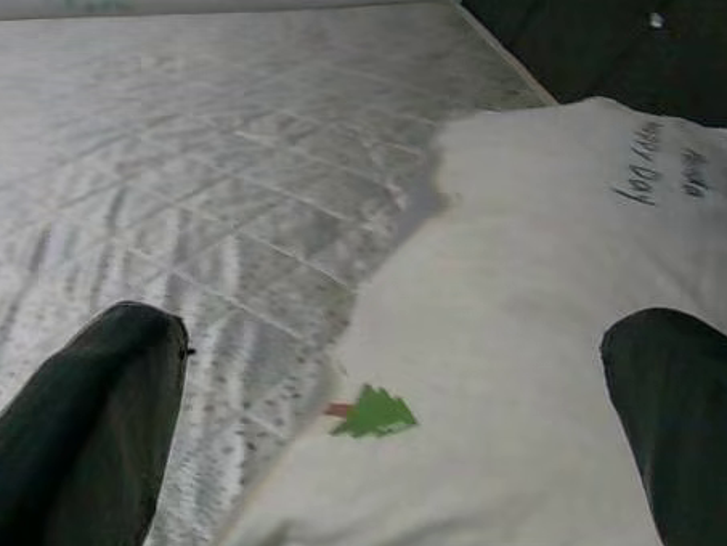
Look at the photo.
<question>Which has the larger depth value, pixel (601, 315) or pixel (573, 437)?</question>
<answer>That would be pixel (601, 315).</answer>
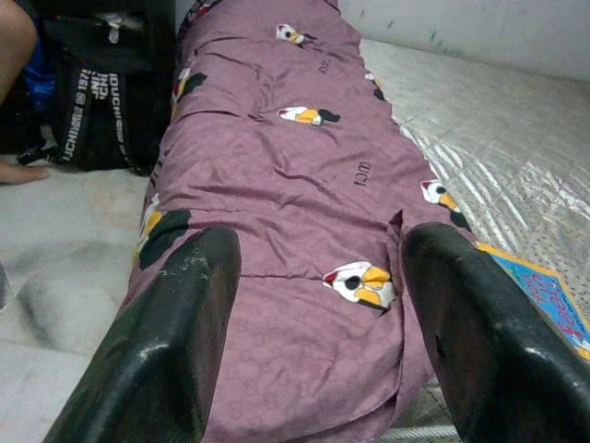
<question>Which has the larger depth value, pixel (285, 43) or pixel (343, 245)?</question>
<answer>That would be pixel (285, 43).</answer>
